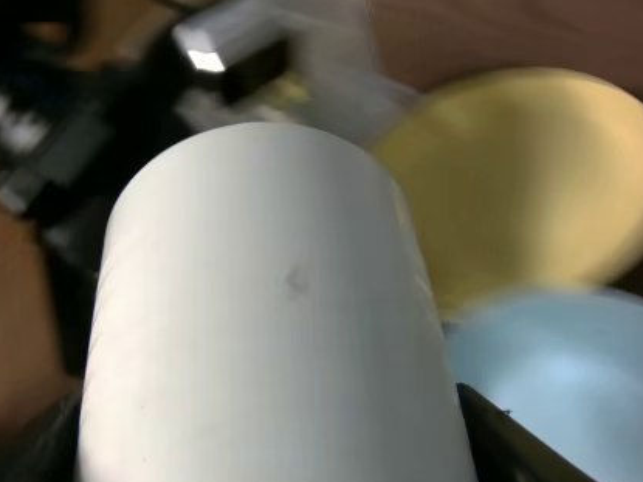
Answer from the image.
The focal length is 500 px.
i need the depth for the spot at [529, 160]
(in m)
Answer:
0.329 meters
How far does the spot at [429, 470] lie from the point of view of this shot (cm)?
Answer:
7.0 centimeters
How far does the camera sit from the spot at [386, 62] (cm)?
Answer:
47.4 centimeters
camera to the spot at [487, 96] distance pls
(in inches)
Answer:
14.0 inches
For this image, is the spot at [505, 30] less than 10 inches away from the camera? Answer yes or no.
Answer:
no
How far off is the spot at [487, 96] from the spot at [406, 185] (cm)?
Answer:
7.8 centimeters
